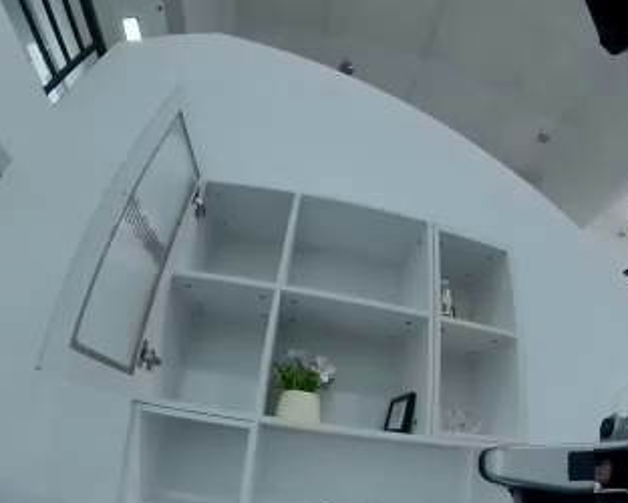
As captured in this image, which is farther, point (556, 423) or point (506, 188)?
point (506, 188)

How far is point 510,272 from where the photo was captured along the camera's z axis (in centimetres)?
87.7

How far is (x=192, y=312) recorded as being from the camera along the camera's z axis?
89.3 centimetres

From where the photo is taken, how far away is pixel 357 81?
1891mm

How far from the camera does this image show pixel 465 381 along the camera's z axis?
863mm

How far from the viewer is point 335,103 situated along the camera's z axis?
1.69 meters

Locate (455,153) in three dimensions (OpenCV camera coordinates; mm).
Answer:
(739, -556, 1603)

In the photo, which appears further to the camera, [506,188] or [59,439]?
[506,188]

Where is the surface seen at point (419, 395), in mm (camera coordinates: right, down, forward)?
(272, 352, 679)

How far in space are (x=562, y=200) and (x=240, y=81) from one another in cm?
526.0

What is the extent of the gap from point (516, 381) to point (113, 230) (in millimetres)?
1007

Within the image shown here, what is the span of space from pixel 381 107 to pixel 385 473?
1.79m

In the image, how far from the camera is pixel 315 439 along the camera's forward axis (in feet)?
2.47

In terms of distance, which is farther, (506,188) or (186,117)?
(506,188)

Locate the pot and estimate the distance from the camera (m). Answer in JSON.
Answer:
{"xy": [300, 403], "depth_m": 0.666}

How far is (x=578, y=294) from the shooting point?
3.977 feet

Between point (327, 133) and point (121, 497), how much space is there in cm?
158.0

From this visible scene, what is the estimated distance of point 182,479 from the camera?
64.0 cm
